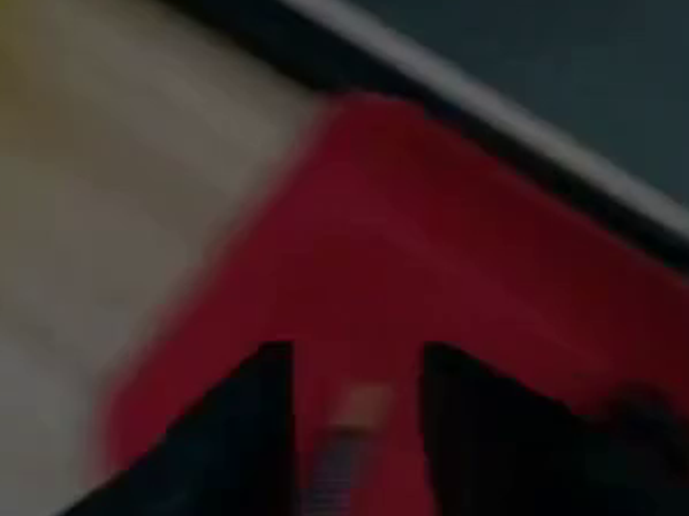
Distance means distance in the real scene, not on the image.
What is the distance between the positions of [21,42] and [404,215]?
0.517 feet

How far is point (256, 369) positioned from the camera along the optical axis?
9.3cm

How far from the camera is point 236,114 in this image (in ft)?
0.906

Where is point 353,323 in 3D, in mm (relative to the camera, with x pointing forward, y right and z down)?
(256, 3, 22)

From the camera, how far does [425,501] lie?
0.242 m

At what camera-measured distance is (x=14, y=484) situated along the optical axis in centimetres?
22.7

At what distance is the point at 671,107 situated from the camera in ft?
3.640

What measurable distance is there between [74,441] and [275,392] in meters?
0.173

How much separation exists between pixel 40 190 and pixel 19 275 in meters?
0.032

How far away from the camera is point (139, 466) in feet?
0.221

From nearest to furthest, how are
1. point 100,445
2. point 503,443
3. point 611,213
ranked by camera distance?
point 503,443
point 100,445
point 611,213

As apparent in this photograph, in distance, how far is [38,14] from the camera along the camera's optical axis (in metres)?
0.276

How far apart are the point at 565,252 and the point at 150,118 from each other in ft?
0.497

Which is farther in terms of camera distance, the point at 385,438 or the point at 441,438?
the point at 385,438

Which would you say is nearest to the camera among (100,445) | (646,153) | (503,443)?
(503,443)

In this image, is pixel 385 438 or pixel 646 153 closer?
pixel 385 438

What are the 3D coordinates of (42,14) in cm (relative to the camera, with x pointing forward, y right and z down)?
(27.6, -11.6, -9.3)

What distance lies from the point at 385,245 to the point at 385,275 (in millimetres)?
11

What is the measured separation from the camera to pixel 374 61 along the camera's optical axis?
0.275m

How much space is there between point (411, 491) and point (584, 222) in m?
0.100

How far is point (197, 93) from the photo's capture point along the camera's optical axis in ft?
0.905

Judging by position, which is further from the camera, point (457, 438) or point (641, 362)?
point (641, 362)

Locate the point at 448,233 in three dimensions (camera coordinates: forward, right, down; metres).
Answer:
(0.260, 0.035, -0.008)
